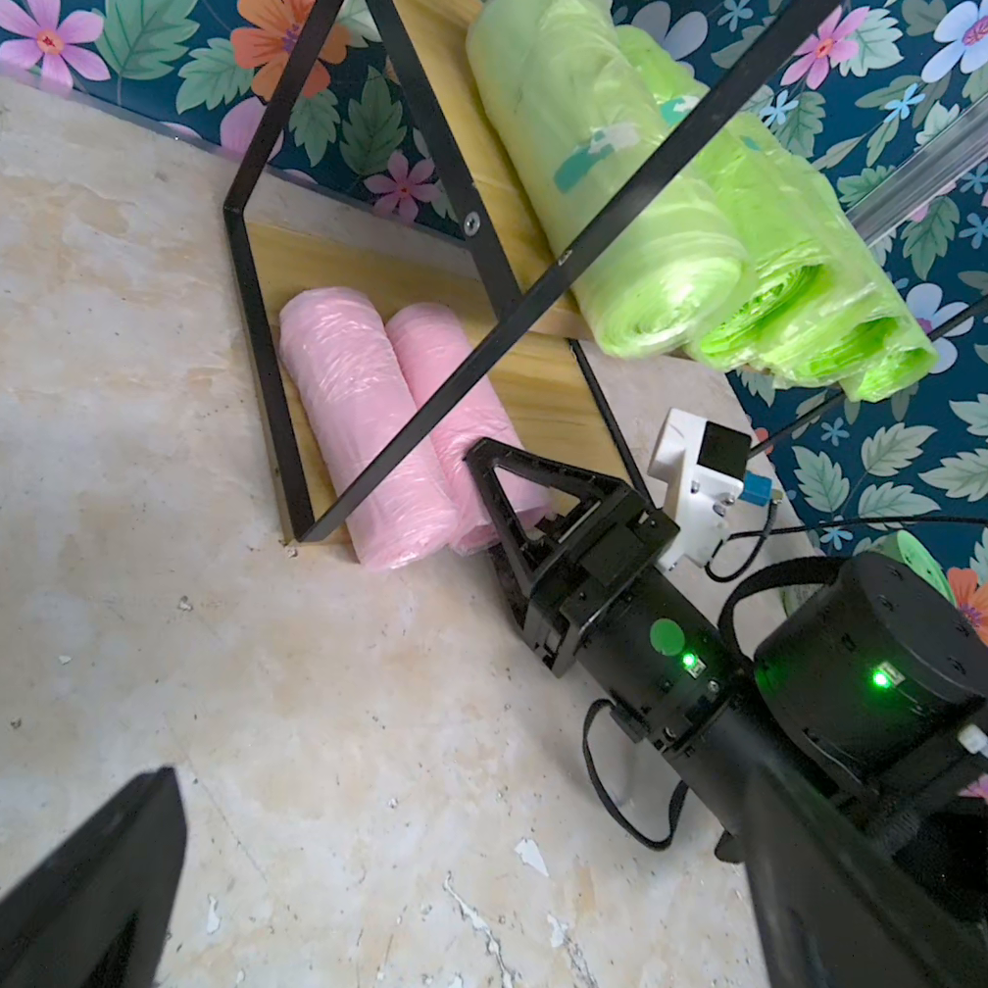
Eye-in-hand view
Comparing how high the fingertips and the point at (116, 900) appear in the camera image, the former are higher.
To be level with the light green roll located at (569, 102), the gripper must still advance 18.1 cm.
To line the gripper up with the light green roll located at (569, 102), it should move 3.1 cm right and 8.1 cm up.
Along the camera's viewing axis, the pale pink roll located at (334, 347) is 32.9 cm out.
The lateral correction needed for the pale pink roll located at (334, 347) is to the left.
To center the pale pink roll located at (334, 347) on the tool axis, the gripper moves 7.1 cm left and 2.5 cm down.
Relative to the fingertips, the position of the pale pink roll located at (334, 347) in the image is higher.
